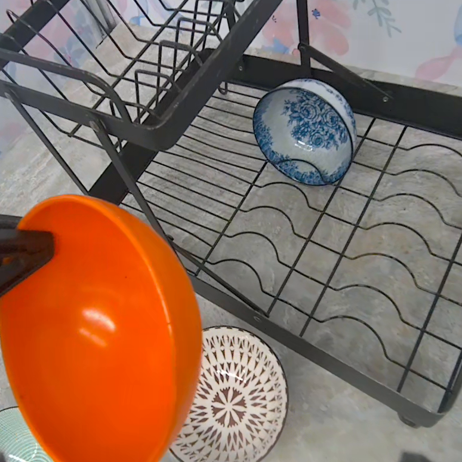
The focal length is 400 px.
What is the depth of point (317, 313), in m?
0.40
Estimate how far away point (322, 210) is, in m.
0.44
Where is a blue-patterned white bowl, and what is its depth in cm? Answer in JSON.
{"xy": [304, 116], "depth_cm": 46.3}
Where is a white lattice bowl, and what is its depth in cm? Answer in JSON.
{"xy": [236, 415], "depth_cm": 36.9}
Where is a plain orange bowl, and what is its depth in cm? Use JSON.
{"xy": [101, 325], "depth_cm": 20.4}
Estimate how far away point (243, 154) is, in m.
0.52
